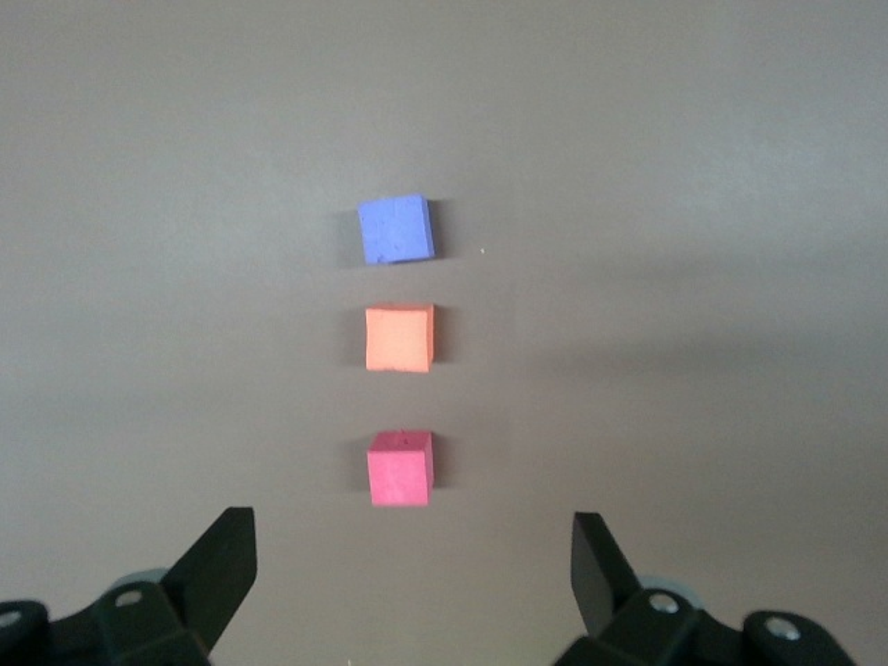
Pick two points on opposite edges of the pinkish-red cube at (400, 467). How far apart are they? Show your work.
Real span ≈ 8.1 cm
Opposite edges: (400, 430), (400, 507)
Span in pixels = 507 − 430 = 77 px
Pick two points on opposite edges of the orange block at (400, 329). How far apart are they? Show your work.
Real span ≈ 6.4 cm
Opposite edges: (400, 305), (400, 371)
Span in pixels = 371 − 305 = 66 px
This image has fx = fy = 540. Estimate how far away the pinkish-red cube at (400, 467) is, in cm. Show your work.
Distance = focal length × real span ÷ span in pixels = 540 × 8.1 ÷ 77 = 56.8 cm
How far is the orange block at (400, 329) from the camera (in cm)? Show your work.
Distance = focal length × real span ÷ span in pixels = 540 × 6.4 ÷ 66 = 52.4 cm
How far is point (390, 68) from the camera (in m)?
0.533
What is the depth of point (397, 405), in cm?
59.8
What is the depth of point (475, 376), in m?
0.586
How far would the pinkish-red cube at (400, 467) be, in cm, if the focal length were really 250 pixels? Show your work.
Distance = focal length × real span ÷ span in pixels = 250 × 8.1 ÷ 77 = 26.3 cm
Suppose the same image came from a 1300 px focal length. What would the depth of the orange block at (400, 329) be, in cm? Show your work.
Distance = focal length × real span ÷ span in pixels = 1300 × 6.4 ÷ 66 = 126.1 cm
